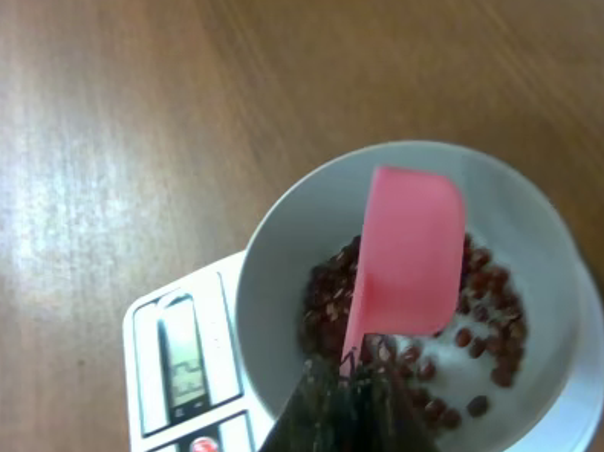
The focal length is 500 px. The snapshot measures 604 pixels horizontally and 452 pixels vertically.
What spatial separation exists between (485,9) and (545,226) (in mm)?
226

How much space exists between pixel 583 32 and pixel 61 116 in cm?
38.5

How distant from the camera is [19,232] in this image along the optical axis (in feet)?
1.175

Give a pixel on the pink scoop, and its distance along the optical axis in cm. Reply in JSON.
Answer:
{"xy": [409, 261], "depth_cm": 10.7}

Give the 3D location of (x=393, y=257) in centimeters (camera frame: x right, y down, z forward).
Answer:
(2.0, 0.7, 10.8)

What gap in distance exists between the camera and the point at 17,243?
354 mm

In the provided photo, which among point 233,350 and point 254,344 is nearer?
point 254,344

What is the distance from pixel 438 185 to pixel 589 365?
0.390 ft

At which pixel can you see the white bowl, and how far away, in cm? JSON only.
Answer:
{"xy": [558, 261], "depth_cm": 16.4}

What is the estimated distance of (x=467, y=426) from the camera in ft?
0.584

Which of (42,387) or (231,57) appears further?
(231,57)

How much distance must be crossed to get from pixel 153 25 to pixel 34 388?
294 millimetres

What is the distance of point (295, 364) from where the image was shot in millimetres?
200

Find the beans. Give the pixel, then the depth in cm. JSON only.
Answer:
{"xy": [494, 341], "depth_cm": 18.9}

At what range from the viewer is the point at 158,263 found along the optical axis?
311 millimetres

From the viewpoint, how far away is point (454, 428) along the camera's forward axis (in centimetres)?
17.9

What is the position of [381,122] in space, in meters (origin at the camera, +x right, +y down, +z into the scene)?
(0.051, -0.066, 0.311)

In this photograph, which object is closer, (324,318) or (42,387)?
(324,318)

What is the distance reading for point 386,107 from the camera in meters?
0.316

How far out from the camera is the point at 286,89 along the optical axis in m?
0.349
